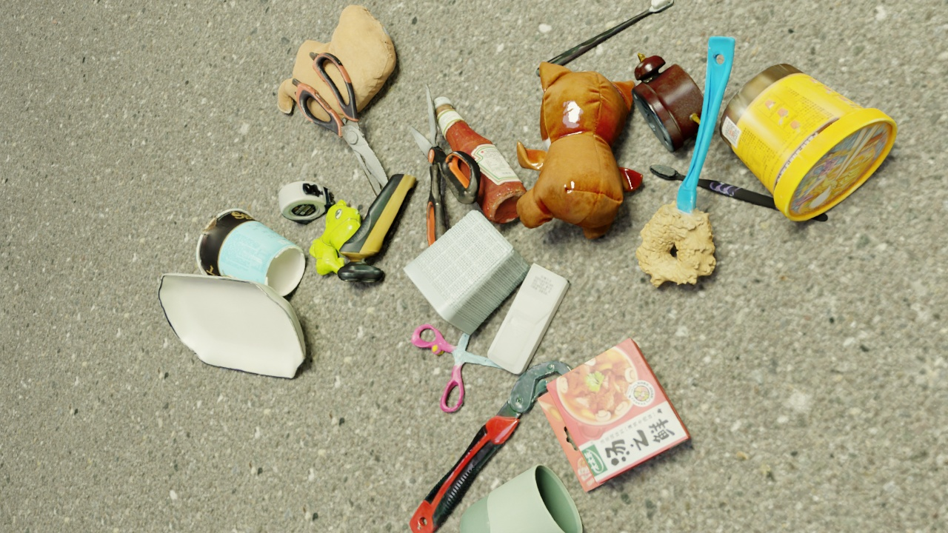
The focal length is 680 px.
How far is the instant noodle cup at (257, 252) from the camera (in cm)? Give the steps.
Edges: (199, 236), (305, 266)
Actual size across the view ≈ 15.6 cm
Apparent size = √((305 − 199)² + (266 − 236)²) = 110 px
Depth = focal length × actual size ÷ apparent size = 680 × 15.6 ÷ 110 = 96.4 cm
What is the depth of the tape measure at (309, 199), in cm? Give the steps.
Edges: (278, 202), (334, 202)
Actual size across the view ≈ 7.9 cm
Apparent size = 334 − 278 = 56 px
Depth = focal length × actual size ÷ apparent size = 680 × 7.9 ÷ 56 = 95.9 cm
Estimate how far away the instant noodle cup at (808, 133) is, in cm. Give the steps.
Edges: (751, 79), (858, 188)
Actual size across the view ≈ 14.6 cm
Apparent size = √((858 − 751)² + (188 − 79)²) = 153 px
Depth = focal length × actual size ÷ apparent size = 680 × 14.6 ÷ 153 = 64.9 cm
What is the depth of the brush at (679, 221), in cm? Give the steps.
Edges: (711, 37), (690, 283)
Actual size across the view ≈ 24.7 cm
Apparent size = √((711 − 690)² + (283 − 37)²) = 247 px
Depth = focal length × actual size ÷ apparent size = 680 × 24.7 ÷ 247 = 68.0 cm
